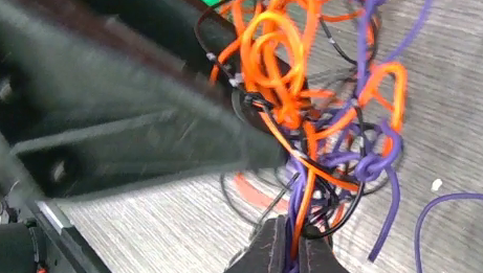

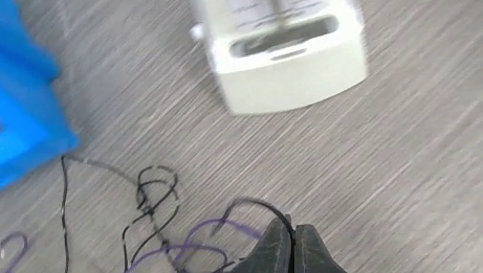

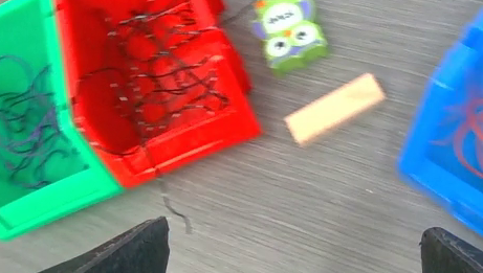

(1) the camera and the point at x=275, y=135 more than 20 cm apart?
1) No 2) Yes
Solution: 2
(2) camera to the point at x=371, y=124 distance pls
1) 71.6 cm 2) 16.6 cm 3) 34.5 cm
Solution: 3
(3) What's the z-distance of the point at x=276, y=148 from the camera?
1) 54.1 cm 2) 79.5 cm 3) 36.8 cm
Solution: 3
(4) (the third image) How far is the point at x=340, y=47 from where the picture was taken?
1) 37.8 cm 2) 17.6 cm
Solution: 1
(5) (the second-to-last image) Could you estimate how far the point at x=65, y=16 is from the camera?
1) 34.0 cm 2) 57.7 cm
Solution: 1
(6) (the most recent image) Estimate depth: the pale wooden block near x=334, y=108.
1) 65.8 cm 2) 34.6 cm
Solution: 2
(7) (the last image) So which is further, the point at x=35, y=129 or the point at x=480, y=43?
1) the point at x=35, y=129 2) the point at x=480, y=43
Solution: 1
